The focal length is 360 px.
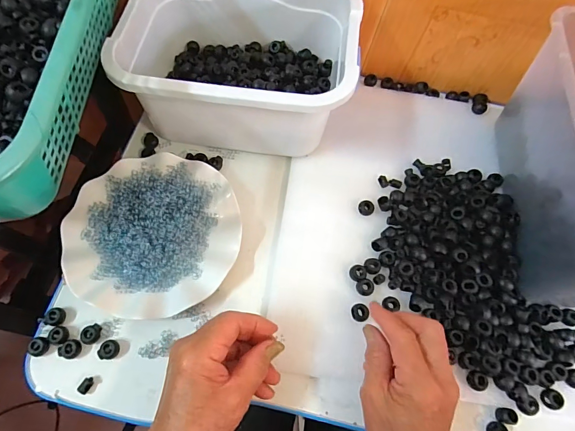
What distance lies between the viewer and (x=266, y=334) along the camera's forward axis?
31.2 cm

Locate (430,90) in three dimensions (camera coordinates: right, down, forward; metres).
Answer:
(0.199, -0.175, 0.522)

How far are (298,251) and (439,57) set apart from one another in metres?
0.322

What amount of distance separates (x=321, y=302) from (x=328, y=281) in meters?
0.024

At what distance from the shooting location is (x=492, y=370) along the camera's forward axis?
35.3cm

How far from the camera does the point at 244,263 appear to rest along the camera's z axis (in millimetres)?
398

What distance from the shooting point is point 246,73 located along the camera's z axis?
1.419 feet

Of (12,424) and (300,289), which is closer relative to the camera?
(300,289)

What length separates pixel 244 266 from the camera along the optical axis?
0.396m

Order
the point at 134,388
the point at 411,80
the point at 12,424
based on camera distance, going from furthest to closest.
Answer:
the point at 12,424 > the point at 411,80 > the point at 134,388

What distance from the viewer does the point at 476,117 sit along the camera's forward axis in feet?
1.668

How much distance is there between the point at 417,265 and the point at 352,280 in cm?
7.1

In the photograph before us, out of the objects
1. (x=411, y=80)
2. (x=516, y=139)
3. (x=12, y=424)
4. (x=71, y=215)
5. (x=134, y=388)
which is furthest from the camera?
(x=12, y=424)

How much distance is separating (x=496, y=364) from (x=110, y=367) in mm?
367

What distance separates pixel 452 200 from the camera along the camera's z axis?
43.1 cm

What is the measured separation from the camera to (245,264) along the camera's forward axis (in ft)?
1.305

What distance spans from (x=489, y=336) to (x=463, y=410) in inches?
2.95

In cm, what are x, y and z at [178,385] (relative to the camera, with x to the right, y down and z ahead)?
(-8.0, 12.4, 25.9)

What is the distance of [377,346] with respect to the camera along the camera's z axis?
12.81 inches

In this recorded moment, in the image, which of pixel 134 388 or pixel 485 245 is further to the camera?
pixel 485 245

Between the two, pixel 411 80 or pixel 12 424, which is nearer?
pixel 411 80

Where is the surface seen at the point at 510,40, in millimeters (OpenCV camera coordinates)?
(270, -213, 461)

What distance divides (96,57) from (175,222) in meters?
0.180
